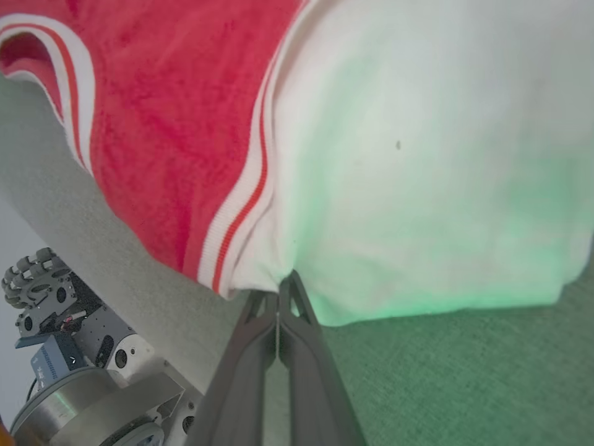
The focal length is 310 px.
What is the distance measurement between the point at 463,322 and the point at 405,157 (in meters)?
0.059

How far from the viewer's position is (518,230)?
101mm

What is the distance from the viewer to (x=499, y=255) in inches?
4.03

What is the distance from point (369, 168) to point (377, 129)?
0.044 ft

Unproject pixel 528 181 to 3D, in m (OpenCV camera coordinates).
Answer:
(0.072, -0.013, 0.100)

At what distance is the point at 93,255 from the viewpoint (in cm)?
18.1

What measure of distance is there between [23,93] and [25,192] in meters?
0.070

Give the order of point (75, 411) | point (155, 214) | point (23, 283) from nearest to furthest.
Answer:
point (155, 214) < point (75, 411) < point (23, 283)

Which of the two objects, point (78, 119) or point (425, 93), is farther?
point (78, 119)

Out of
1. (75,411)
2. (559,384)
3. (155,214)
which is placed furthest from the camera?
(75,411)

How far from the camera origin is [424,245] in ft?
0.356

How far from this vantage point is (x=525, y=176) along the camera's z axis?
0.100m

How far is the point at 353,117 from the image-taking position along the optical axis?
0.108 meters

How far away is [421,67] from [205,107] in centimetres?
8.7

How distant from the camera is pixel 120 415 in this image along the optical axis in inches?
10.48

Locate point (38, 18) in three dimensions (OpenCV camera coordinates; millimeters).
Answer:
(-140, -111, 150)

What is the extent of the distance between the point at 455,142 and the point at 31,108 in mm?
258

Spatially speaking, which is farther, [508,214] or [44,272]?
[44,272]

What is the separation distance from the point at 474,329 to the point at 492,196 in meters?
0.044

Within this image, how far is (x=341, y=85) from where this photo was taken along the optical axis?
106mm

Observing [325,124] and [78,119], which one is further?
[78,119]

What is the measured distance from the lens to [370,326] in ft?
0.375

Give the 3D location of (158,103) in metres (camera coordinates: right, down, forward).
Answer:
(-0.065, -0.056, 0.139)
